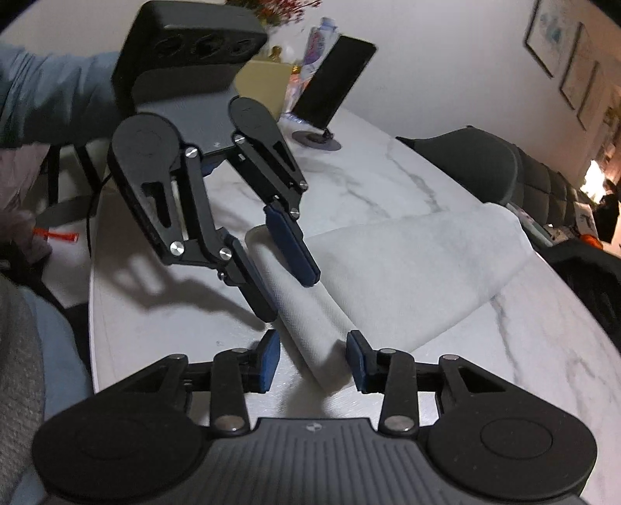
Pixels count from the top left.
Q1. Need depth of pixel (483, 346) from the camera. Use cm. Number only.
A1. 20.8

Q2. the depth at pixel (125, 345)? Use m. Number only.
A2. 0.141

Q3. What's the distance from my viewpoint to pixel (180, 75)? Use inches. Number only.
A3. 5.2

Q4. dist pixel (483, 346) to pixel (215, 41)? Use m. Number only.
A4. 0.293

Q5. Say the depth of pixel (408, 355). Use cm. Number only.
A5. 9.7

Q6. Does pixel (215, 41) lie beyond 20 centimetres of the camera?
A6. no

